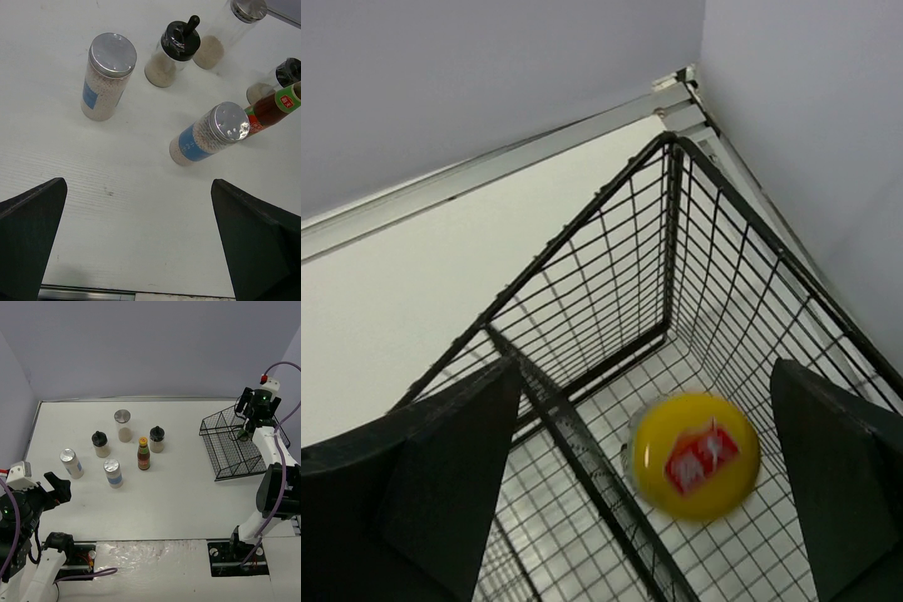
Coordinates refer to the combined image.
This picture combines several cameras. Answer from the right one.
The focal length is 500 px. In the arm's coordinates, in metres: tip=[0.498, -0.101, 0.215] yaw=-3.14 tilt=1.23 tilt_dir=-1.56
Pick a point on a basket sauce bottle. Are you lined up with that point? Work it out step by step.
Basket sauce bottle: at (694, 456)
Where the gripper would land, going straight down: (654, 438)
Gap right in the image: about 0.013 m
Gap up in the image: about -0.027 m
Image right, in the arm's axes = (cos(yaw), sin(yaw)) = (cos(-3.14), sin(-3.14)) = (-1.000, -0.002)
Image up, in the arm's axes = (-sin(yaw), cos(yaw)) = (0.002, -1.000)
Move = gap right * image right + gap up * image up = 0.013 * (-1.000, -0.002) + (-0.027) * (0.002, -1.000) = (-0.013, 0.027) m
New position = tip + move = (0.498, -0.101) + (-0.013, 0.027) = (0.485, -0.074) m
Distance to move = sqrt((-0.013)^2 + 0.027^2) = 0.030 m
Lined up (within 0.02 m)? 0.030 >= 0.02, so no
